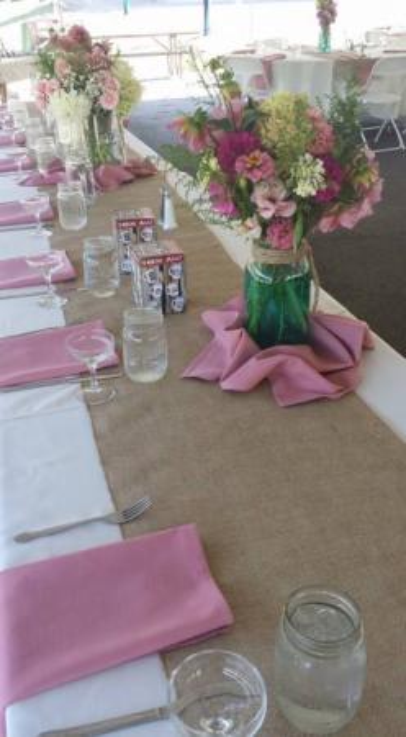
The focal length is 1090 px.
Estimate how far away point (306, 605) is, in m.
1.19
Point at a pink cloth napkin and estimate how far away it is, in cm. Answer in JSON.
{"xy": [282, 361], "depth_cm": 164.8}
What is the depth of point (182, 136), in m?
1.59
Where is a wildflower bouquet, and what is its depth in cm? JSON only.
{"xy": [280, 187], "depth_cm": 153.9}
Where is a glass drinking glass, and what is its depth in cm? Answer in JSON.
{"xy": [92, 357], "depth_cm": 166.4}
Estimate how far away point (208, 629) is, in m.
1.25
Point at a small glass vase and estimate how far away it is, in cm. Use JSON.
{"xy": [277, 298], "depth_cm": 167.6}
